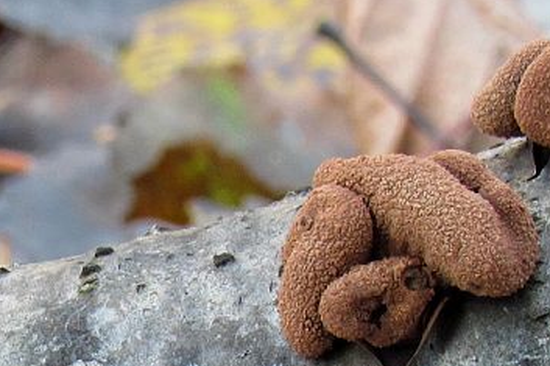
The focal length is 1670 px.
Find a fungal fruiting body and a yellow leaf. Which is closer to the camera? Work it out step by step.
Fungal fruiting body: pixel (398, 246), depth: about 15.5 cm
Yellow leaf: pixel (232, 33), depth: about 31.7 cm
Comparison: 15.5 < 31.7
Answer: fungal fruiting body
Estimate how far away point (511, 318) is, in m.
0.16
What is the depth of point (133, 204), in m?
0.27
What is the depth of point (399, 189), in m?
0.15
